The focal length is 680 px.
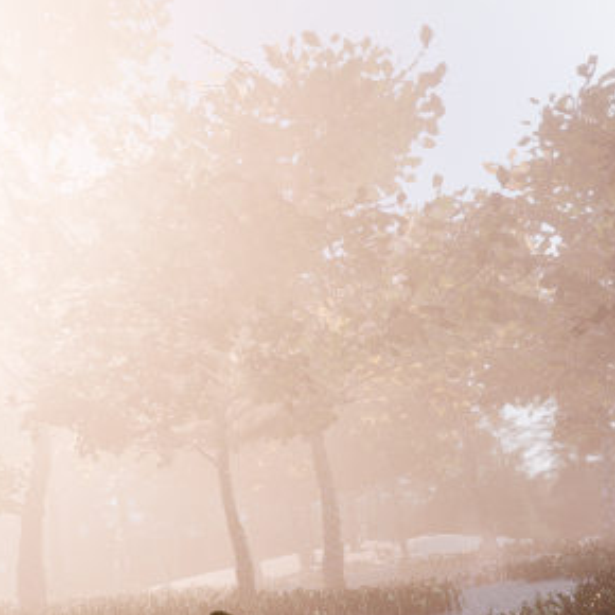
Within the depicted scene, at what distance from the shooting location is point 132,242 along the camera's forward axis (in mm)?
35377

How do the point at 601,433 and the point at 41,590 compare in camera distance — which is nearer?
the point at 41,590

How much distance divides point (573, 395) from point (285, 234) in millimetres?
34239

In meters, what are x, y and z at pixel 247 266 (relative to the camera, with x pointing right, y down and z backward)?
(-3.05, -1.77, -36.68)

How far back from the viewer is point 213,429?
4060cm

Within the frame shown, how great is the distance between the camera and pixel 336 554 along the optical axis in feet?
132

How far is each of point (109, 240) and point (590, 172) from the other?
35048 millimetres

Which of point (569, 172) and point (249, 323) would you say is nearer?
point (249, 323)

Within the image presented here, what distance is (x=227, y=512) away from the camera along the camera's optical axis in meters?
33.1

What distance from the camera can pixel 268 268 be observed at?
117ft

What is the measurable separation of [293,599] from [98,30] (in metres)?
32.9

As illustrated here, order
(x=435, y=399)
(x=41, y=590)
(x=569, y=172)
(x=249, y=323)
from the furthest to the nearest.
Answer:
(x=435, y=399) > (x=569, y=172) > (x=41, y=590) > (x=249, y=323)

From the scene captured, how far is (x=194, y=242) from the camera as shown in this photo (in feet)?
112

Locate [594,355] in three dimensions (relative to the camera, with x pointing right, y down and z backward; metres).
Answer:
(20.91, 3.68, -48.60)

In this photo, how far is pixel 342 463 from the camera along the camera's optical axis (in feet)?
207

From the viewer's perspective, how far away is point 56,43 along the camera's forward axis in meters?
43.8

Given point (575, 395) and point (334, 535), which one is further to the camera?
point (575, 395)

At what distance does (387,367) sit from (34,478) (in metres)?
22.9

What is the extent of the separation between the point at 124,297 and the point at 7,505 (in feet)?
53.7

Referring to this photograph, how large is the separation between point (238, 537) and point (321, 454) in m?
11.9

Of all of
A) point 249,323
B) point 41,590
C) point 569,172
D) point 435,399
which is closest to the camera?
point 249,323

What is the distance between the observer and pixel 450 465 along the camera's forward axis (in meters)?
65.9

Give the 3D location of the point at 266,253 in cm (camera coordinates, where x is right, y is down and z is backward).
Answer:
(-199, -234, -3556)
